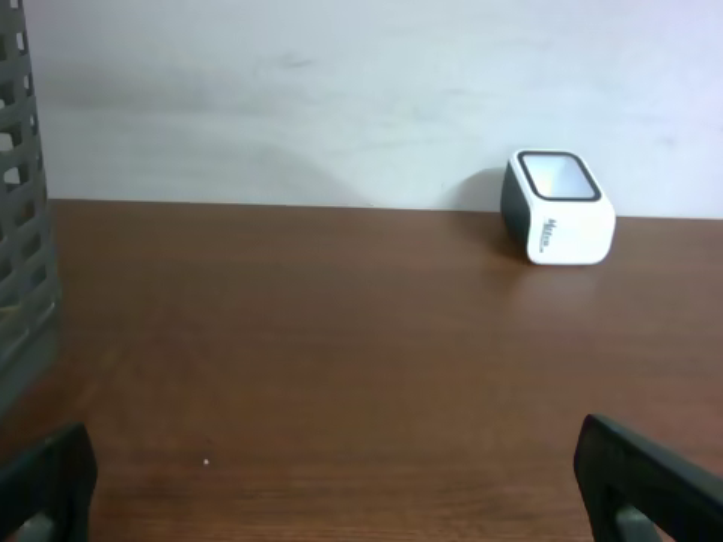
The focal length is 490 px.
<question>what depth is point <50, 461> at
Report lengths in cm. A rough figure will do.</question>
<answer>8</answer>
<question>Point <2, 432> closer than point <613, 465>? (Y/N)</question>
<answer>N</answer>
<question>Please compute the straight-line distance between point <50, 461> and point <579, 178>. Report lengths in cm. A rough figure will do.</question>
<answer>56</answer>
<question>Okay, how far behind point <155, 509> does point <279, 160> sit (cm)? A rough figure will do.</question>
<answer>35</answer>
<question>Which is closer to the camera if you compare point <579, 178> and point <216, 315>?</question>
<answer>point <216, 315></answer>
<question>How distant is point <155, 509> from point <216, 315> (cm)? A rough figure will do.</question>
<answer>18</answer>
